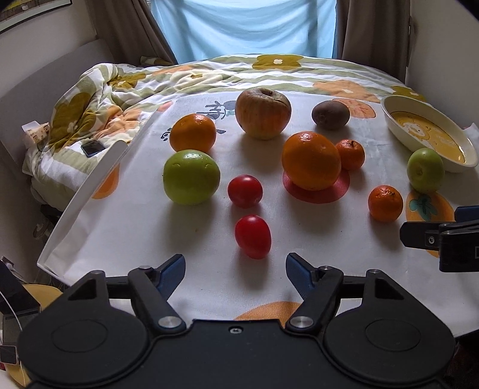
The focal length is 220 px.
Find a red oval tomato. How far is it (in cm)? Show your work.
Position in the image: (253, 236)
Edges: (247, 215), (259, 259)
Span in the image = sqrt((259 - 247)^2 + (259 - 215)^2) = 46 px
True span ≈ 3.7 cm
Depth = focal length * true span / span in the image = 220 * 3.7 / 46 = 17.7 cm
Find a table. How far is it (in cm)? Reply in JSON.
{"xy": [277, 282], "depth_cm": 16.9}
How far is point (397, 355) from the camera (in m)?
0.037
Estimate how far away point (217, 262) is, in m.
0.186
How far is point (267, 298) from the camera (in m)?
0.162
